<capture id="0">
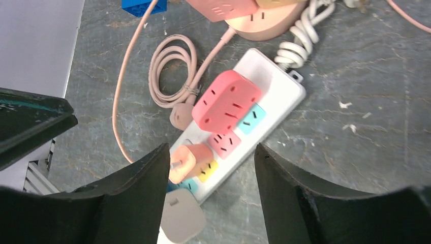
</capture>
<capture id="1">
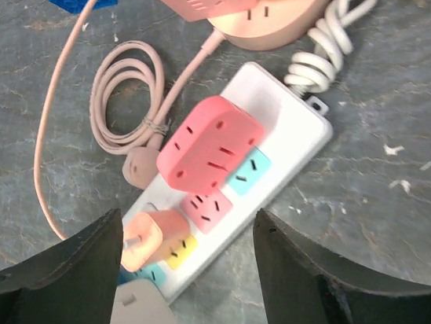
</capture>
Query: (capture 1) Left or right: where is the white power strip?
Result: right
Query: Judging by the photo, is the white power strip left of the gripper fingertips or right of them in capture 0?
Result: right
